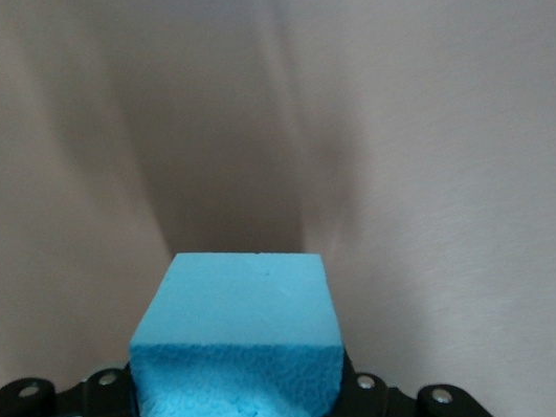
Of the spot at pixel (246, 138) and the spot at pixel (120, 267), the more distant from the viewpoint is the spot at pixel (120, 267).
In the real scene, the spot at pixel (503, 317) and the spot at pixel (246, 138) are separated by 146 millimetres, point to point.
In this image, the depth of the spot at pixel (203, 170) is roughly 193 millimetres.
